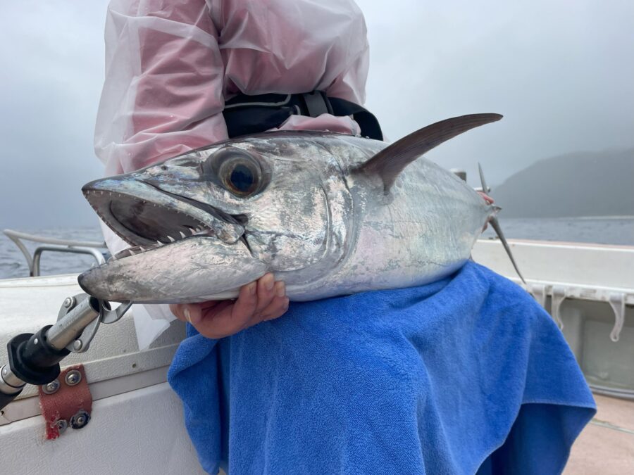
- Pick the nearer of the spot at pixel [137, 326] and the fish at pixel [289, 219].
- The fish at pixel [289, 219] is in front.
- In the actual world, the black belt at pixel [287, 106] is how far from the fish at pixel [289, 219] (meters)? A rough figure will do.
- They're about 0.35 m apart.
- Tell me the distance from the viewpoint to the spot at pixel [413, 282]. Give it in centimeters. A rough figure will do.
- Approximately 71 cm.
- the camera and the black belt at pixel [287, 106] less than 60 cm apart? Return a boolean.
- False
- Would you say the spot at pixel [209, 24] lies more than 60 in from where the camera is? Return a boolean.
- False
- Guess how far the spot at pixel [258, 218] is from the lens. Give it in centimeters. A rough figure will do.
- 53 cm.
